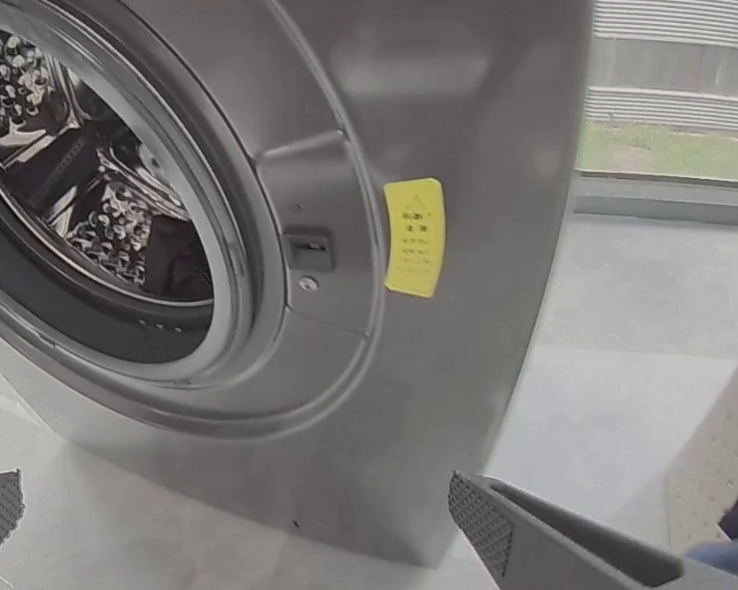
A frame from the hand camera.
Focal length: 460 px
> So how far is the spot at 495,227 from the spot at 385,276 in inches? No need to be exact. Digits only.
2
> So how far is the spot at 209,580 from the spot at 278,268 in inches? No need to be exact. Digits only.
19
> So how far is the spot at 456,183 from the spot at 74,35 in inches? No need to be exact. Digits only.
6
> Which is further off, the spot at 74,35 or the spot at 278,268?
spot at 278,268
> In this picture, how far from the camera is the spot at 209,580 in inches? No need to be exact. Digits only.
20
> Say the depth of the spot at 385,276. Measure in inches. No need to be exact. Digits only.
8
> What distance separates the spot at 456,183 from the camera in inches? No need to be exact. Digits only.
6
